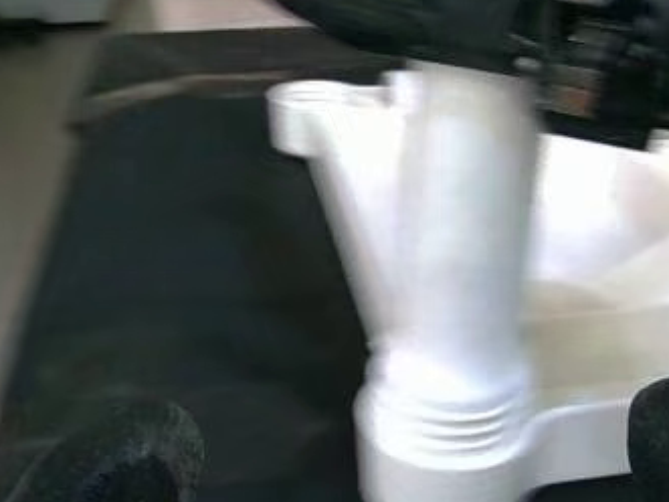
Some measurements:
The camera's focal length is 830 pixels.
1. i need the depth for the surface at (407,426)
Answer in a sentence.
It's 25.7 centimeters away.
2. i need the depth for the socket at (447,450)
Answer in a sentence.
It's 25.0 centimeters away.
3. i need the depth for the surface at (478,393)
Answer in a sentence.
It's 25.1 centimeters away.
